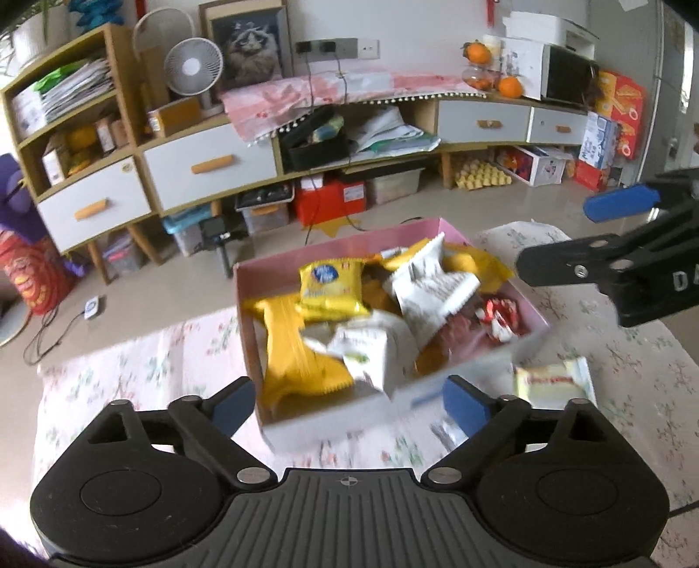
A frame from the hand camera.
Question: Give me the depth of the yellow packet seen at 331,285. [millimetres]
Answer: 272 mm

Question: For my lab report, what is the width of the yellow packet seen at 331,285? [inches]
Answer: 2.0 in

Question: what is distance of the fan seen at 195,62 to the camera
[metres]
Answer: 0.667 m

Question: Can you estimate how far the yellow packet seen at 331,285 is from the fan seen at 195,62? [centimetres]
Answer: 89.0 cm

